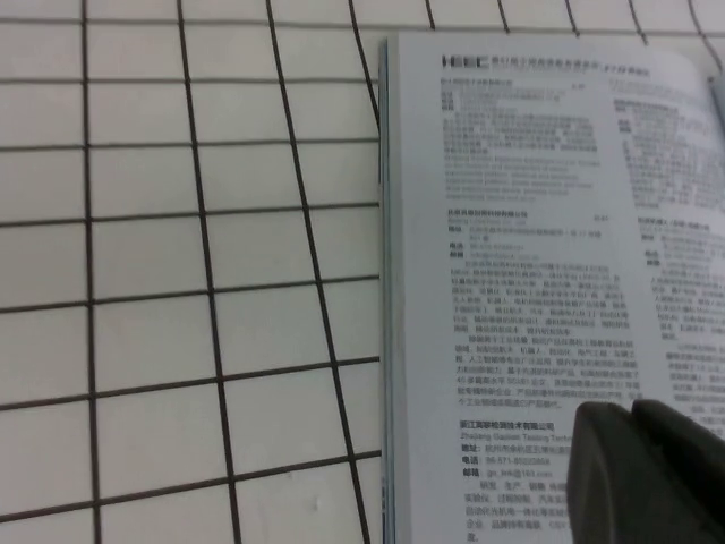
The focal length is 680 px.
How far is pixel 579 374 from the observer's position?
343mm

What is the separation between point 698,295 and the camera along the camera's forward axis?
36.6cm

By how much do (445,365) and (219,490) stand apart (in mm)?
122

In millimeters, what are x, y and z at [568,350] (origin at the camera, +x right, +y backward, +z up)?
(105, -352, -39)

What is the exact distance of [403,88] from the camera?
1.417ft

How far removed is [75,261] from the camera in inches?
12.92

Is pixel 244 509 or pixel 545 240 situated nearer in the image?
pixel 244 509

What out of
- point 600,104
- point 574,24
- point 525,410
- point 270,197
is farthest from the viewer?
point 574,24

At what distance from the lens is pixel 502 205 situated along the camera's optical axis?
39.9 cm

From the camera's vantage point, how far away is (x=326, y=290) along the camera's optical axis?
0.35 metres

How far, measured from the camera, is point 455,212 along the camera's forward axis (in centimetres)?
38.9

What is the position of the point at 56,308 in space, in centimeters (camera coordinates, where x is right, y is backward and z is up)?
(-14.1, -31.4, -1.6)

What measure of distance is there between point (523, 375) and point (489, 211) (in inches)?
4.04

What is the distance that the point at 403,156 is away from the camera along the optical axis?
0.40m

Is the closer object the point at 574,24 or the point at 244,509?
the point at 244,509

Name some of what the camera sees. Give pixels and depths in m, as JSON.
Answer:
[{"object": "book", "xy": [511, 260], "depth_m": 0.379}]

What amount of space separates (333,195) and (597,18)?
0.852 feet

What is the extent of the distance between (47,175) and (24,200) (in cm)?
1.8
